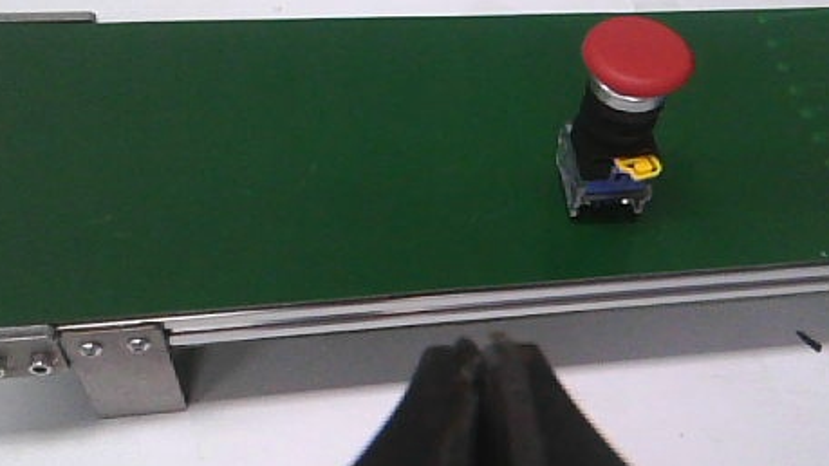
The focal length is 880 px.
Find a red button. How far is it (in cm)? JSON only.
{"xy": [636, 55], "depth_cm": 30.4}
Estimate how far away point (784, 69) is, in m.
0.420
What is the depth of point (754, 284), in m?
0.356
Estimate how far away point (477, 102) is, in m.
0.385
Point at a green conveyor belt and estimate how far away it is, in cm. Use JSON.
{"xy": [103, 172], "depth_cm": 34.1}
